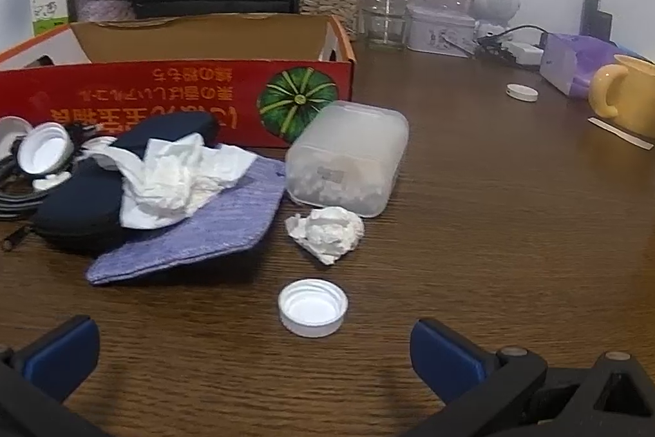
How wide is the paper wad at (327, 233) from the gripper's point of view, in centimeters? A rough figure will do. 3cm
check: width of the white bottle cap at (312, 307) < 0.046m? Yes
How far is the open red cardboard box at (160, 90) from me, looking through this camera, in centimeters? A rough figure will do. 35cm
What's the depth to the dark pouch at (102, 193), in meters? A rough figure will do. 0.25m
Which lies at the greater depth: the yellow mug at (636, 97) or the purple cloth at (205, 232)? The yellow mug
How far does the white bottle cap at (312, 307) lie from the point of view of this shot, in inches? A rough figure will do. 8in
